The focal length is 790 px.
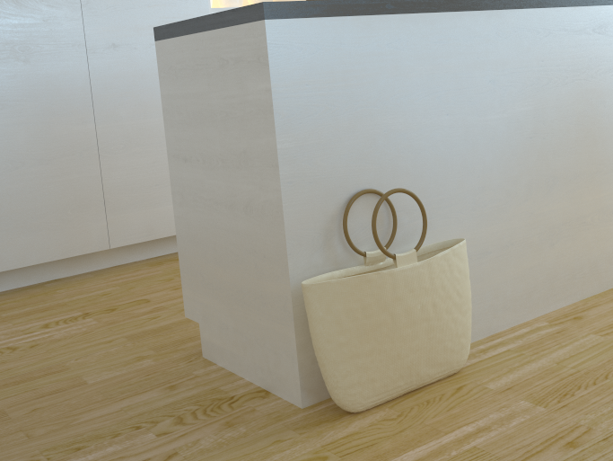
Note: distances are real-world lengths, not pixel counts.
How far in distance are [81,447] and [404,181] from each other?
985 millimetres

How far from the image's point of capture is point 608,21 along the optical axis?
2452 millimetres

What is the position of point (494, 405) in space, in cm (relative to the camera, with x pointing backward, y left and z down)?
(-184, -43, 39)

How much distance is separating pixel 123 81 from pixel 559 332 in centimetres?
214

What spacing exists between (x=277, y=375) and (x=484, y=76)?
972 millimetres

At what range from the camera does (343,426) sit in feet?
5.95

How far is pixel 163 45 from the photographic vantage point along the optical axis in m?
2.19

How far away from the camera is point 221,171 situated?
6.71 feet

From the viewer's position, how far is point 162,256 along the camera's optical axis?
3.72 m

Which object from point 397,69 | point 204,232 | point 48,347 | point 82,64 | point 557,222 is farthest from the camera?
point 82,64

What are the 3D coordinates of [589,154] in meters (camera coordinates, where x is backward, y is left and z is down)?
(-2.46, -0.89, -0.24)

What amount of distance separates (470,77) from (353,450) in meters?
1.03

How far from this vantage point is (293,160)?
6.02 feet

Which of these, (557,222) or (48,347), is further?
(48,347)

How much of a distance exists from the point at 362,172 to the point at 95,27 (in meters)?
1.88

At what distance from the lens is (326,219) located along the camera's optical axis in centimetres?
191

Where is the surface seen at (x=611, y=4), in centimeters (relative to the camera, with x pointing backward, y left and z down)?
(-245, -97, -72)

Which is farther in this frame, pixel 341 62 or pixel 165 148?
pixel 165 148

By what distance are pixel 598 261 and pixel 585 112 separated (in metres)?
0.48

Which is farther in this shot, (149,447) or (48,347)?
(48,347)

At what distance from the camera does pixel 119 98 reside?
11.3ft

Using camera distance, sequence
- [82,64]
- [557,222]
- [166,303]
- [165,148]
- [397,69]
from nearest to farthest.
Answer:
[397,69]
[557,222]
[166,303]
[82,64]
[165,148]

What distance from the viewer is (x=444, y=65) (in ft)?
6.79
